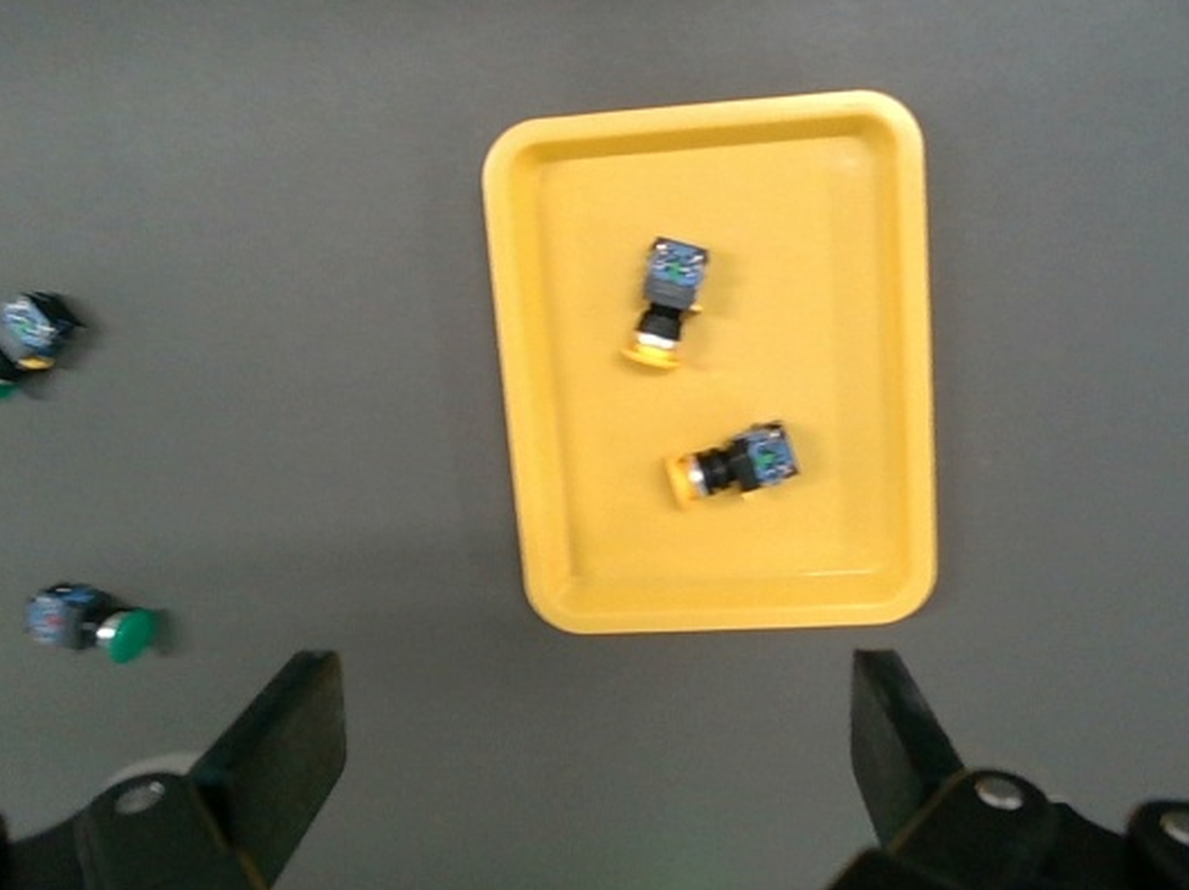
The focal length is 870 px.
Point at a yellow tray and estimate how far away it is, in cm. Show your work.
Location: (799, 189)
Endpoints: (698, 106), (738, 626)
Apparent span = √((738 − 698)² + (626 − 106)²) = 522 px
True span ≈ 33.4 cm
Distance = focal length × true span / apparent span = 870 × 33.4 / 522 = 55.7 cm
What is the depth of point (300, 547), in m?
0.626
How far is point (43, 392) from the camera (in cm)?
62.7
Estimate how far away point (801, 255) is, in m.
0.555
